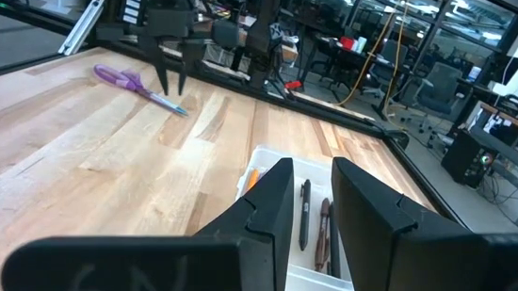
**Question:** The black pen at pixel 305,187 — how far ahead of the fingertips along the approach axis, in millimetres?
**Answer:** roughly 291mm

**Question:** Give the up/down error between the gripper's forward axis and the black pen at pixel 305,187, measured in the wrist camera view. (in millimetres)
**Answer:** down: 193mm

